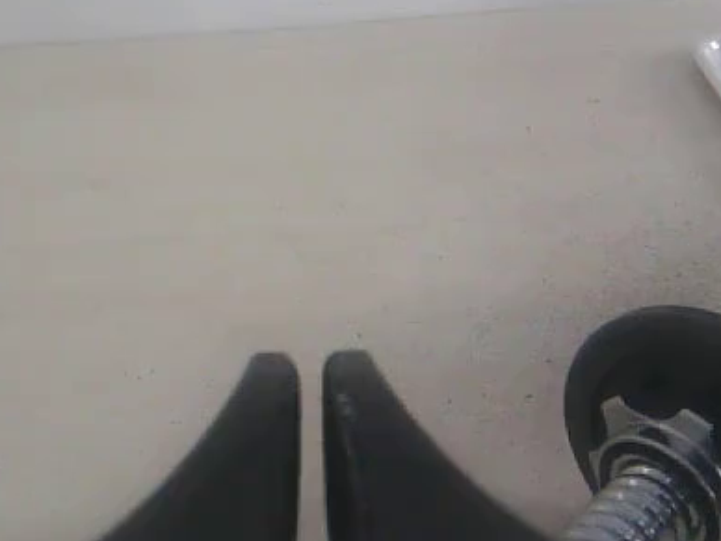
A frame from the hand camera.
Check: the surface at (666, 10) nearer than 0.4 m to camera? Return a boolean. False
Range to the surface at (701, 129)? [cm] The surface at (701, 129) sits about 51.4 cm away.
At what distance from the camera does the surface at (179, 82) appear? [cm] Roughly 56.6 cm.
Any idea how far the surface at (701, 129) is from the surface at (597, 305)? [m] approx 0.175 m
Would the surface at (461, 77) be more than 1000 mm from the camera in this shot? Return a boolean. False
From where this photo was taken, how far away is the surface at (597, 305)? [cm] That's 39.5 cm.
